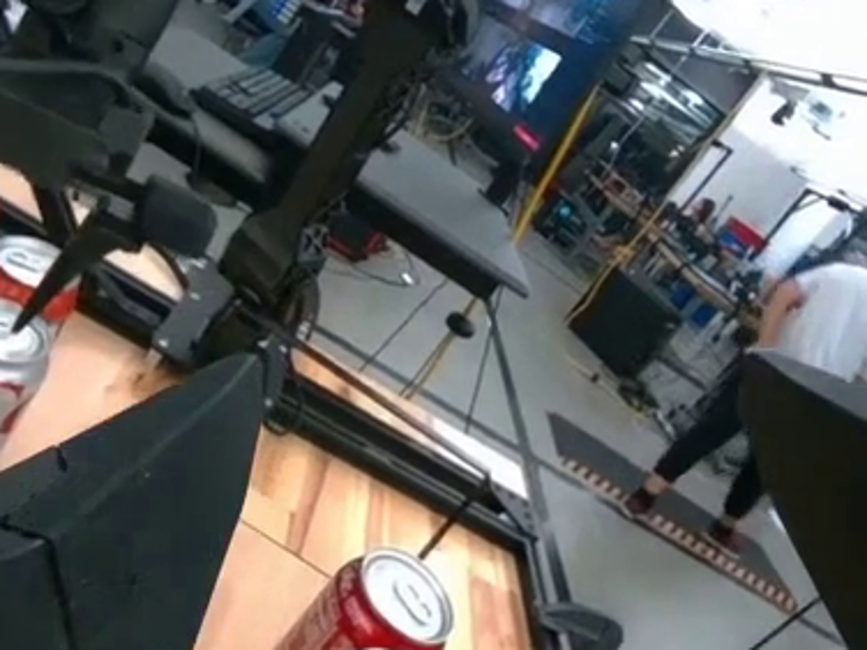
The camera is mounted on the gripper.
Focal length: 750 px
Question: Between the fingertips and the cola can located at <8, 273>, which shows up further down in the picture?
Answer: the fingertips

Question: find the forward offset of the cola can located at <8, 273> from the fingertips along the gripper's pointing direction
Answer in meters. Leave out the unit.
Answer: 0.322

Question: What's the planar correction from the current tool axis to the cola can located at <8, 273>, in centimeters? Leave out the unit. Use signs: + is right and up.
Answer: (-27.5, -11.5)

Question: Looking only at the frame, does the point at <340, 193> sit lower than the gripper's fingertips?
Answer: no

